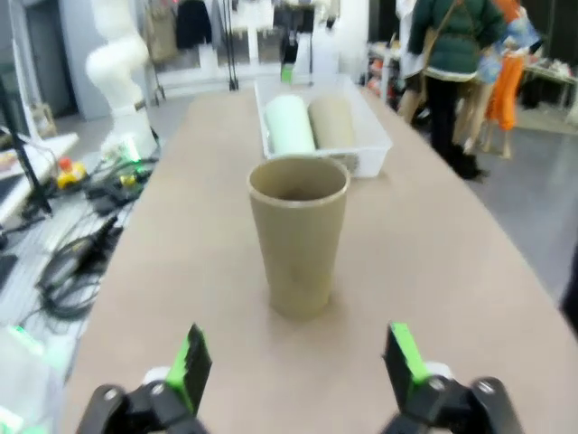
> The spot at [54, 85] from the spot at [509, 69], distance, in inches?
220.0 inches or so.
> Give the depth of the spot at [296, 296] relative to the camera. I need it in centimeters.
I'd say 31.7 centimeters.
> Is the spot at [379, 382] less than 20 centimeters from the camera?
No.
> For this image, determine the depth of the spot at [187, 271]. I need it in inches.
About 15.8 inches.
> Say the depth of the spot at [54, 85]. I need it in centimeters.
The camera is 362.4 centimeters from the spot at [54, 85].
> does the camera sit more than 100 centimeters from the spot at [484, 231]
No.
